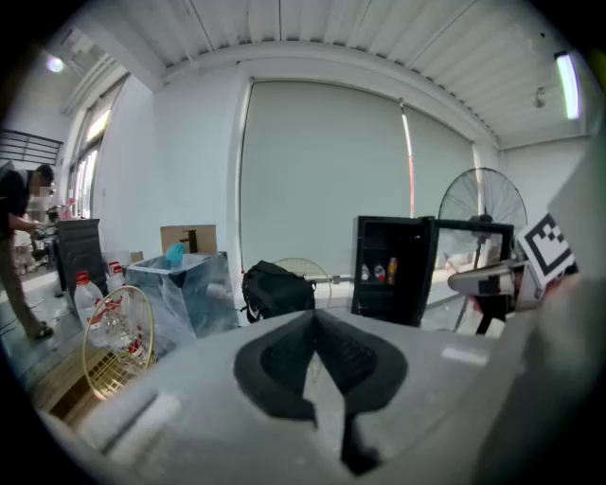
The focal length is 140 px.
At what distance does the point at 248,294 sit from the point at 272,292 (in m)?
0.17

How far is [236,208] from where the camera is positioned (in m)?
1.19

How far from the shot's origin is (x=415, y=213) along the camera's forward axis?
1309 mm

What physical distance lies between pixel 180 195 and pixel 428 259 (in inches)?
68.63

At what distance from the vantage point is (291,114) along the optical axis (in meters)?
1.11

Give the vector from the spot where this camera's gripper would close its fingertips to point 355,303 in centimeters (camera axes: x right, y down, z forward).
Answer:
(25.6, 28.8, 61.4)

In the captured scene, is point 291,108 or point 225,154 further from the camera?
point 291,108

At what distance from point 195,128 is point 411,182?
7.053 feet

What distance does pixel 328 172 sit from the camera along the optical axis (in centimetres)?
121.2

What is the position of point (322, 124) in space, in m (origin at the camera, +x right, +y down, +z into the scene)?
(0.145, -1.117, 1.139)

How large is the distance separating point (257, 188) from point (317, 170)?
0.57 meters

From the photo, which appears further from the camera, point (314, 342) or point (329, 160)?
point (329, 160)

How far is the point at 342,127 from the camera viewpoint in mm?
1149

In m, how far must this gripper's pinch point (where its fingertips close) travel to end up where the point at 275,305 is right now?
0.68

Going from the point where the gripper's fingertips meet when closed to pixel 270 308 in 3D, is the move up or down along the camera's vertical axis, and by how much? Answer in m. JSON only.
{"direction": "down", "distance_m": 0.293}

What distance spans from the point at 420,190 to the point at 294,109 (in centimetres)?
156.2

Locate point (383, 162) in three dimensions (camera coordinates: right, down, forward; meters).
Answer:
(0.751, -0.782, 1.215)

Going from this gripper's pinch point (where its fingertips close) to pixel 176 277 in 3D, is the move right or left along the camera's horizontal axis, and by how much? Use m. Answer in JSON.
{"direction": "left", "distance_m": 0.590}

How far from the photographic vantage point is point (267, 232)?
1265 mm

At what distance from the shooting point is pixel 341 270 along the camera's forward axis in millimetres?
1351

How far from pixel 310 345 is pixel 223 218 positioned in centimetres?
113.8

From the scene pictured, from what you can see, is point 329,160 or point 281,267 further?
point 329,160

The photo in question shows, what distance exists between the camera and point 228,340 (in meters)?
0.06

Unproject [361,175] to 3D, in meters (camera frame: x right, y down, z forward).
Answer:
(0.507, -0.617, 1.228)

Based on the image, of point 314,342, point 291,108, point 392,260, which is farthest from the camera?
point 291,108

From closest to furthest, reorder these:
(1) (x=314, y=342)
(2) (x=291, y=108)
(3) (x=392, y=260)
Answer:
(1) (x=314, y=342) → (3) (x=392, y=260) → (2) (x=291, y=108)

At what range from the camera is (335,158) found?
1195 mm
